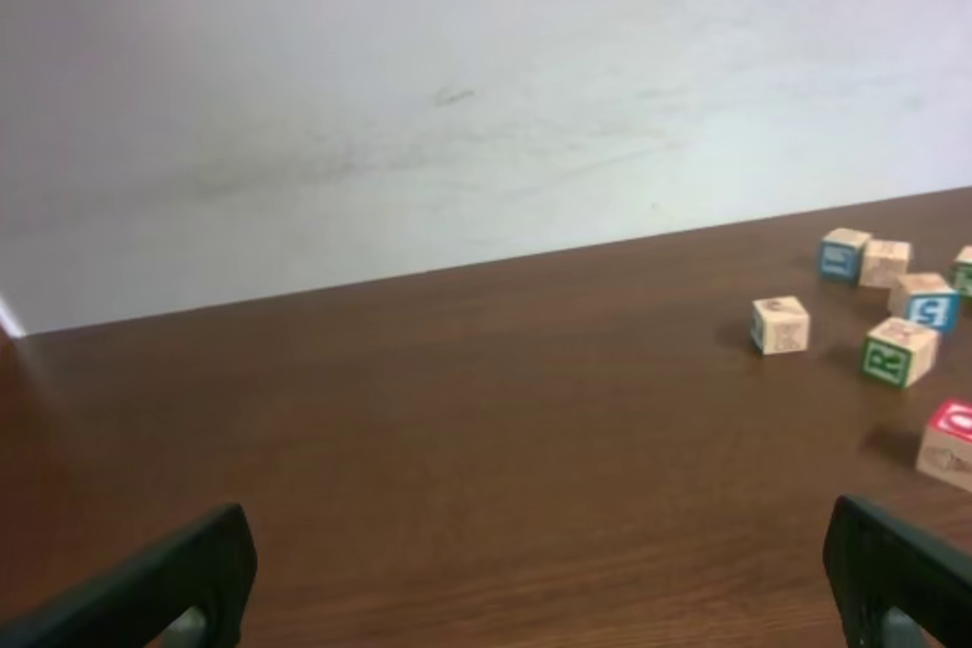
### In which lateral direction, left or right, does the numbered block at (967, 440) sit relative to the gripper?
From what I can see, right.

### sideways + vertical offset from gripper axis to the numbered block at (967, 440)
Move 0.210 m to the right and 0.104 m down.

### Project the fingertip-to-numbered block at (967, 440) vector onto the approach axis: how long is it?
0.161 m along the approach axis.

